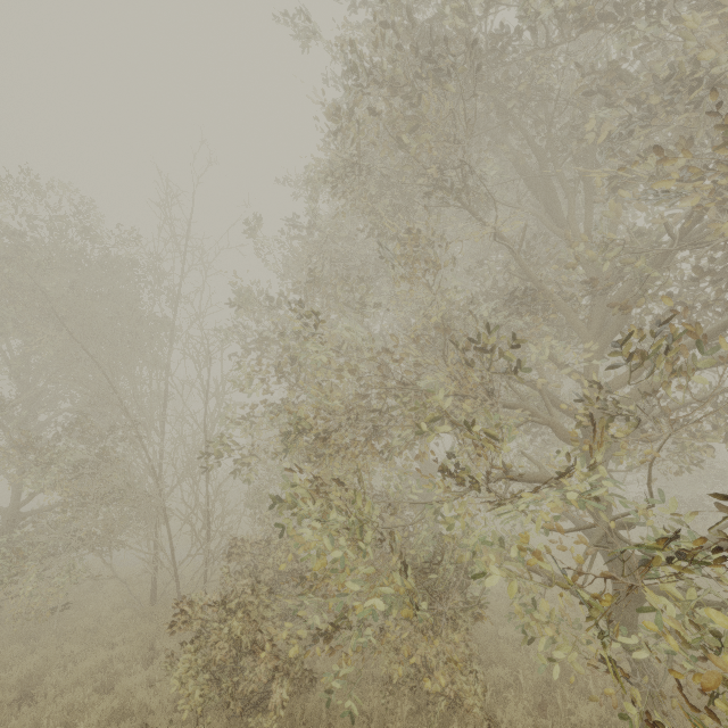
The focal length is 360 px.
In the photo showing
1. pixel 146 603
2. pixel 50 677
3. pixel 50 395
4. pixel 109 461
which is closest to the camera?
pixel 50 677

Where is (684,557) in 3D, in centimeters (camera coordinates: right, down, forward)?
(220, 133, 250)

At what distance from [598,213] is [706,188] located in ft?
21.0

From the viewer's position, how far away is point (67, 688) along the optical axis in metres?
7.04

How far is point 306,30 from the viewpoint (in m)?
7.24

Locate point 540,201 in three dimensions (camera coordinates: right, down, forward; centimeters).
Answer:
(375, -344, 771)

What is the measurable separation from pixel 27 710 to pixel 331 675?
6.08 meters

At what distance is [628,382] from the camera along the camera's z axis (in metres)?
3.46

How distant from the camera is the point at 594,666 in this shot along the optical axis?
13.0ft

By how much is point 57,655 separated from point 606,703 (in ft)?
37.3

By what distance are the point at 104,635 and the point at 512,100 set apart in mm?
14512

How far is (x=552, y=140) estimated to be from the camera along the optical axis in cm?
694

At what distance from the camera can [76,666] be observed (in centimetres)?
802

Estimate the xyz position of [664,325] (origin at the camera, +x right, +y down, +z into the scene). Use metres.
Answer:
(2.59, -0.33, 3.13)

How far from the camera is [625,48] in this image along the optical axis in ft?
16.2

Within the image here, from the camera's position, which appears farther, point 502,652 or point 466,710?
point 502,652

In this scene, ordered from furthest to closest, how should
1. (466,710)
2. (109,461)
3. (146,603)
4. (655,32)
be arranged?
(109,461) → (146,603) → (466,710) → (655,32)

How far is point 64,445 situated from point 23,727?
6.54 m

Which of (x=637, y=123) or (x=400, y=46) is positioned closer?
(x=637, y=123)

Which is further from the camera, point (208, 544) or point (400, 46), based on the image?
point (208, 544)

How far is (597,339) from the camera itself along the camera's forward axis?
6.77 metres

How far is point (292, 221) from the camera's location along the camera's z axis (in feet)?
29.0

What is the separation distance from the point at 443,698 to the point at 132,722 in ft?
17.5
